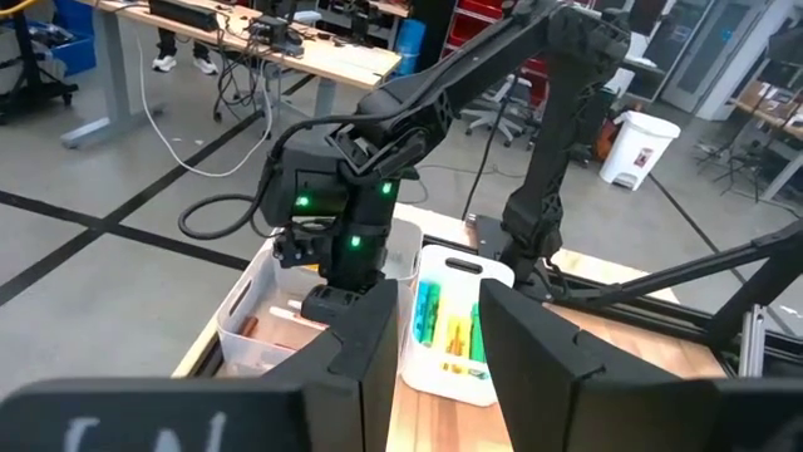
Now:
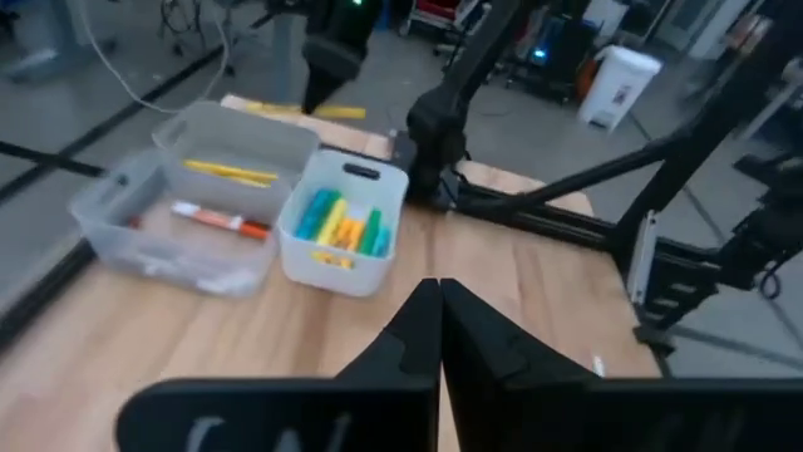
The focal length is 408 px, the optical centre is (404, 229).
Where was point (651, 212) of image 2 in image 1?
[757, 307]
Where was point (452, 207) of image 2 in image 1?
[548, 299]
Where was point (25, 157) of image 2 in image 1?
[75, 221]
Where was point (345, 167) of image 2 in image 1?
[447, 261]
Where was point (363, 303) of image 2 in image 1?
[485, 412]
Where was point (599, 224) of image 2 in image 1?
[696, 314]
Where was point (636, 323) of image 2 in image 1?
hidden
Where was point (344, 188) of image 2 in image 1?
[444, 282]
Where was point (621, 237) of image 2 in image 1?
[724, 330]
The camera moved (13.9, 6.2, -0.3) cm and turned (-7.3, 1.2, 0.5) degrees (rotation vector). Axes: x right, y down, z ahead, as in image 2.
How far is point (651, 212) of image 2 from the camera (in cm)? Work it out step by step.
Match in image 1: (757, 307)
Lens distortion: small
Corrected for the turn = (757, 307) rotated by (7.3, -1.2, -0.5) degrees = (738, 250)
Parallax in x = 738 - 651 = 87 px
Pixels from centre = 738 - 404 = 334 px
Depth = (focal length * move right - pixels from centre * move ahead) / parallax = (408 * 13.9 - 334 * (-0.3)) / 87 = (5671.2 - (-100.2)) / 87 = 5771.4 / 87 = 66.3 cm
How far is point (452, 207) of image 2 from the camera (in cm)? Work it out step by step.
Match in image 1: (548, 299)
Lens distortion: small
Corrected for the turn = (548, 299) rotated by (7.3, -1.2, -0.5) degrees = (537, 245)
Parallax in x = 537 - 452 = 85 px
Pixels from centre = 537 - 404 = 133 px
Depth = (focal length * move right - pixels from centre * move ahead) / parallax = (408 * 13.9 - 133 * (-0.3)) / 85 = (5671.2 - (-39.9)) / 85 = 5711.1 / 85 = 67.2 cm
